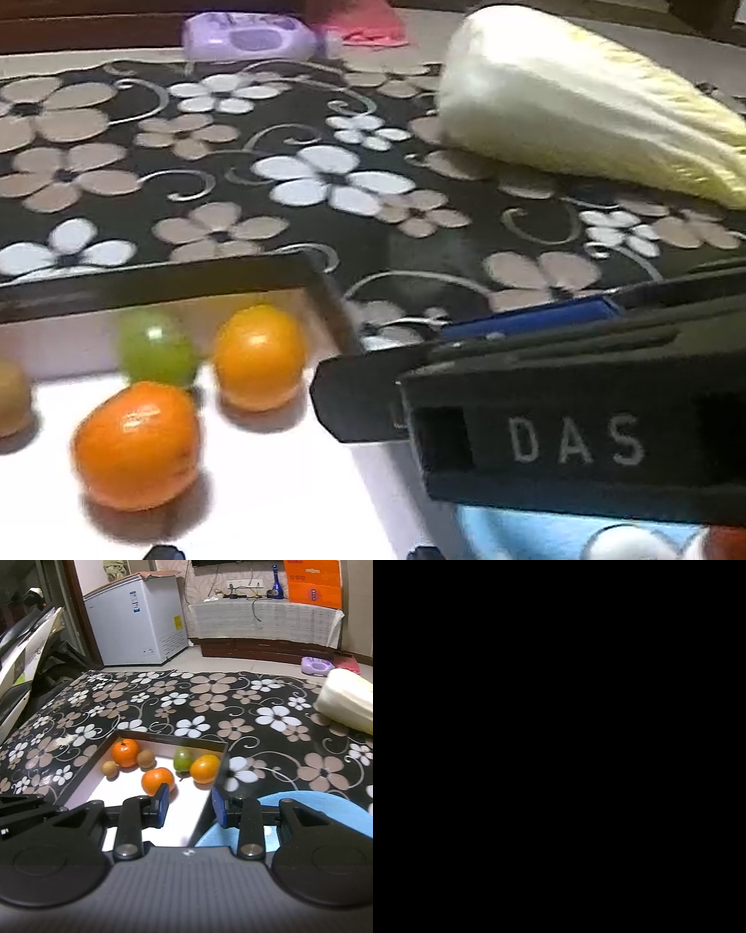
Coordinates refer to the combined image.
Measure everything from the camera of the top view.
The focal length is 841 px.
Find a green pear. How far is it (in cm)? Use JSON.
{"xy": [155, 346], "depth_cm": 27.1}
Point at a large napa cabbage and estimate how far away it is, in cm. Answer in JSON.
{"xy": [596, 121], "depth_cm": 40.9}
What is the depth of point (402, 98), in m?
0.509
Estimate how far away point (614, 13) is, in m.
2.431
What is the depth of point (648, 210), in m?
0.436
